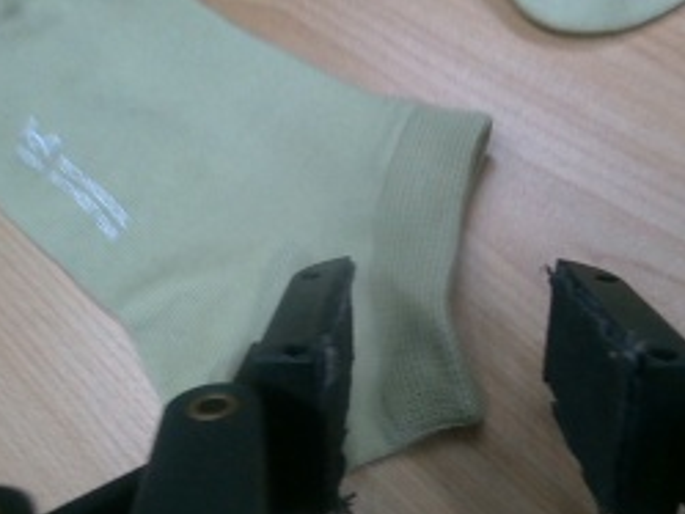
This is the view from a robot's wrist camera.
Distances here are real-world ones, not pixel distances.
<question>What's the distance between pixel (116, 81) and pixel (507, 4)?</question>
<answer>~10.2 centimeters</answer>
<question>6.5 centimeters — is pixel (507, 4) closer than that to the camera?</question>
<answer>No</answer>
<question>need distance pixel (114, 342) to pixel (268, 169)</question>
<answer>~5.4 centimeters</answer>
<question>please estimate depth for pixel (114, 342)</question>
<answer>~14.1 centimeters</answer>
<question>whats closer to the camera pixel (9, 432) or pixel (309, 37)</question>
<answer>Pixel (9, 432)</answer>
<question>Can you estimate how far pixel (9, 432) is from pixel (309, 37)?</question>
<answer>~12.0 centimeters</answer>
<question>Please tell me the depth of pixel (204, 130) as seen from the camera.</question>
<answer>~15.2 centimeters</answer>
